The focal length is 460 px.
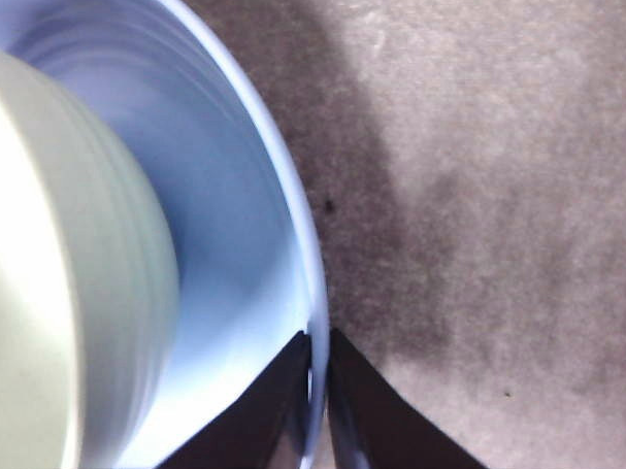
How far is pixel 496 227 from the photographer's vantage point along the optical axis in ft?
0.354

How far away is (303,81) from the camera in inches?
4.90

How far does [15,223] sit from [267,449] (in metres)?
0.064

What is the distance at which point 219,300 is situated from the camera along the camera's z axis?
137 millimetres

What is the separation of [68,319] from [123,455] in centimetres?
10.0

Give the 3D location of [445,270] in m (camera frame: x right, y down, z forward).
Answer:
(0.032, 0.009, 0.114)

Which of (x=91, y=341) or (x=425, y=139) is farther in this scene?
(x=425, y=139)

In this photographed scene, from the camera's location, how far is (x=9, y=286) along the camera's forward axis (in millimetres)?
93

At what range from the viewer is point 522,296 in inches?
4.22

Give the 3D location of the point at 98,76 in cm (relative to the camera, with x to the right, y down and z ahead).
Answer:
(-6.6, -4.8, 14.4)

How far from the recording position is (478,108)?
0.107m

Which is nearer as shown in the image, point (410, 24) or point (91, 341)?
point (91, 341)

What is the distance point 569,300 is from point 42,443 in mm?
114

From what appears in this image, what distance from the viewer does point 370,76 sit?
0.117 metres

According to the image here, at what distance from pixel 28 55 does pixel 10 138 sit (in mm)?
89

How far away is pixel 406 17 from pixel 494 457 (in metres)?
0.109

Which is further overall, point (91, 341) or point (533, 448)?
point (533, 448)

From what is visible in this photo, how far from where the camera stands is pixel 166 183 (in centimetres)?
14.0

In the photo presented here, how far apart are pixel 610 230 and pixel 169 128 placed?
0.115 m

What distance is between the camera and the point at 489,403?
114mm

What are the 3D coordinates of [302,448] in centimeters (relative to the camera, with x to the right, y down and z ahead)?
(-0.2, 4.8, 10.5)
